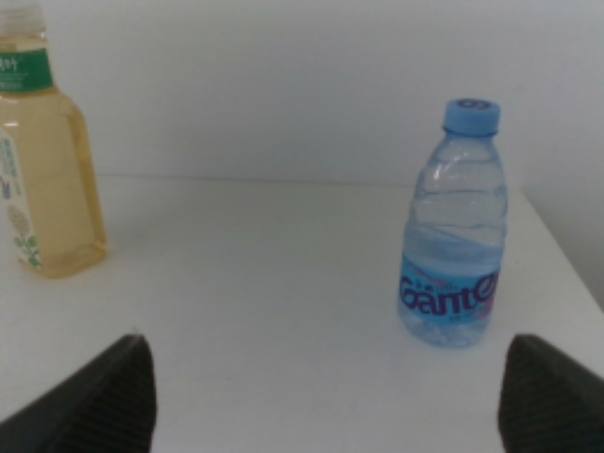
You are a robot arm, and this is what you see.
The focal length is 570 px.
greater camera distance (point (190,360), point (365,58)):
point (365,58)
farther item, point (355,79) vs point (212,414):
point (355,79)
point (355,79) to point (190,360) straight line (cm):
35
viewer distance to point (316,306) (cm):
43
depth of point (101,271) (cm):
47
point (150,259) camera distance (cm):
48
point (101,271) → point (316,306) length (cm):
18
